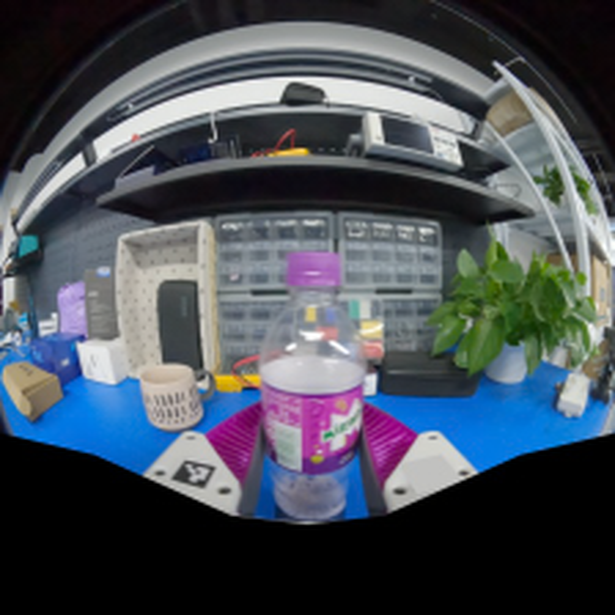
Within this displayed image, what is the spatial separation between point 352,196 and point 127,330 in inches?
26.30

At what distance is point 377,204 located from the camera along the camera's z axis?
643 millimetres

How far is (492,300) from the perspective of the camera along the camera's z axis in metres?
0.36

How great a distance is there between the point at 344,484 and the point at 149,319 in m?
0.59

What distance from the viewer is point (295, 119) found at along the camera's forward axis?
48.0cm

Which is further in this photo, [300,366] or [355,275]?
[355,275]

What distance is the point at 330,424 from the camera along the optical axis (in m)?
0.10

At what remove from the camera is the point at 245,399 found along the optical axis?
42.6 centimetres

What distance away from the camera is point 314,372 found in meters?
0.10

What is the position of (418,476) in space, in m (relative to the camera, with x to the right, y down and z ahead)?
(0.042, 0.065, 0.067)

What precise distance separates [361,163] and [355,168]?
0.01 meters

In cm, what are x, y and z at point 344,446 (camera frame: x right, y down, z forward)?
(1.9, 7.3, 10.9)

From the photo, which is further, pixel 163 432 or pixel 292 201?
pixel 292 201

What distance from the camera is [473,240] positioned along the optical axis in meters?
0.69

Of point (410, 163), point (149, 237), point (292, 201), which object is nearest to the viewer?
point (410, 163)

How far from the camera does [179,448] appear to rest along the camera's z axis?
8.3 centimetres

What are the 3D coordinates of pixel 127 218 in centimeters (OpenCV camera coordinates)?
(-67.1, -32.8, 65.2)

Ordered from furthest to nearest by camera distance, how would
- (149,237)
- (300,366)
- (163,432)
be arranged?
1. (149,237)
2. (163,432)
3. (300,366)

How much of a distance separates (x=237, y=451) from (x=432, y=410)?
0.38 metres

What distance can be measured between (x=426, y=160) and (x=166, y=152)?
73.3cm

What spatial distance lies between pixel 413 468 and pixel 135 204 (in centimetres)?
70.6

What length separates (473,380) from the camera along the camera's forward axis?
360mm

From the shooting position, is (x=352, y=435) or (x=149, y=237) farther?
(x=149, y=237)
